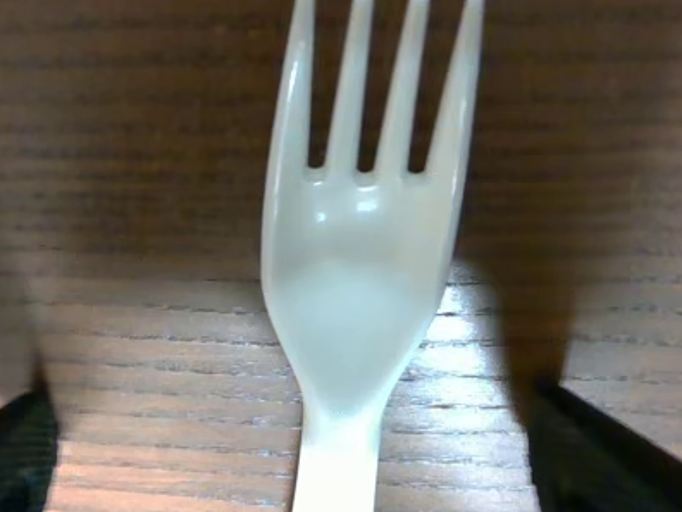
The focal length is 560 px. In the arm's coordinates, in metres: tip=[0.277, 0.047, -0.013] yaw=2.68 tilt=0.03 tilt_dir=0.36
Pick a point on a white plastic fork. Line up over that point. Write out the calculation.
White plastic fork: at (359, 226)
Where the gripper would land: (297, 416)
Error right in the picture ~ 0.009 m
Error up in the picture ~ 0.037 m
Picture right, in the arm's axes = (cos(yaw), sin(yaw)) = (cos(2.68), sin(2.68)) = (-0.895, 0.445)
Picture up, in the arm's axes = (-sin(yaw), cos(yaw)) = (-0.445, -0.895)
Move = error right * picture right + error up * picture up = 0.009 * (-0.895, 0.445) + 0.037 * (-0.445, -0.895) = (-0.025, -0.029) m
Goal = tip + move = (0.277, 0.047) + (-0.025, -0.029) = (0.252, 0.018) m
Distance to move = sqrt((-0.025)**2 + (-0.029)**2) = 0.038 m
Lined up before the move (within 0.02 m)? 0.038 >= 0.02, so no
